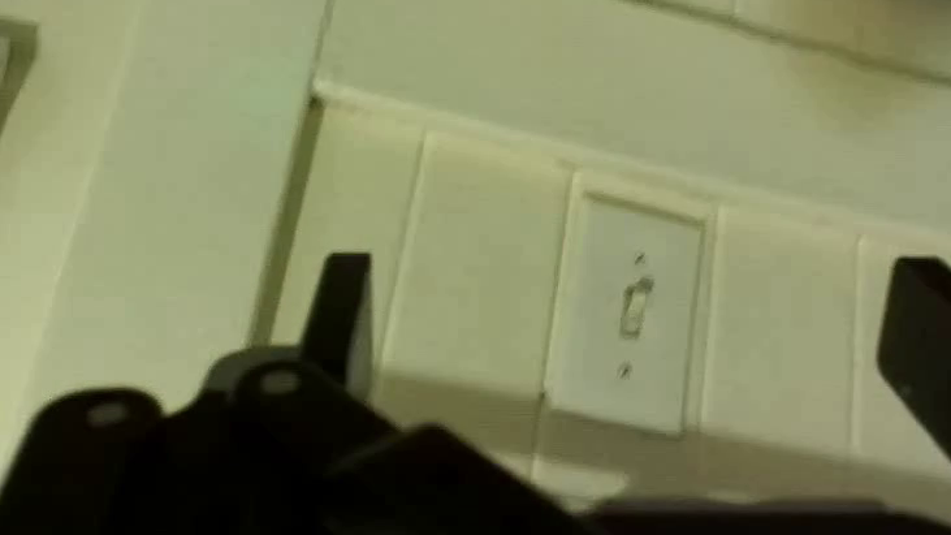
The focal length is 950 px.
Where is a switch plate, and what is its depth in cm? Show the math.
Pixel: (630, 281)
Edge pixels: (611, 422), (643, 199)
Size in the image = √((643 - 611)² + (422 - 199)²) = 225 px
Physical size ≈ 12.0 cm
Distance = focal length × physical size / size in the image = 950 × 12.0 / 225 = 50.7 cm
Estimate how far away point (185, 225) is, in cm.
46.7
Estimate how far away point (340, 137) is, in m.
0.508
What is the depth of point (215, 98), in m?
0.501
